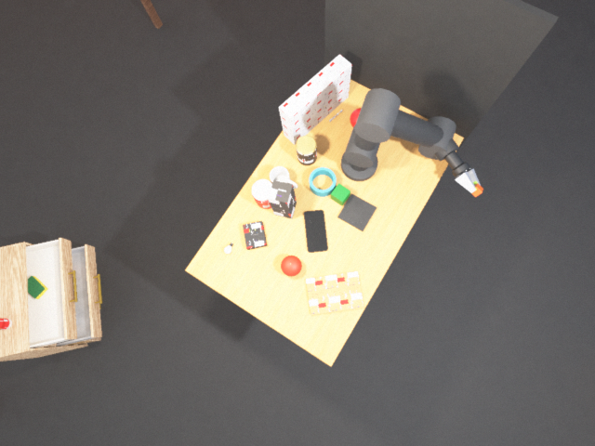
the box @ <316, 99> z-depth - 4.5 ft
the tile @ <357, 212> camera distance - 4.7 ft
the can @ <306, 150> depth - 4.5 ft
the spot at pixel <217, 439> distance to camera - 6.9 ft
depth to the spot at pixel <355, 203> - 4.7 ft
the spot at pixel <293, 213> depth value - 4.7 ft
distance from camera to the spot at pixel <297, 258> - 4.4 ft
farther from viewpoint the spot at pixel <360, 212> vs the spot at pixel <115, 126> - the spot at pixel <115, 126>
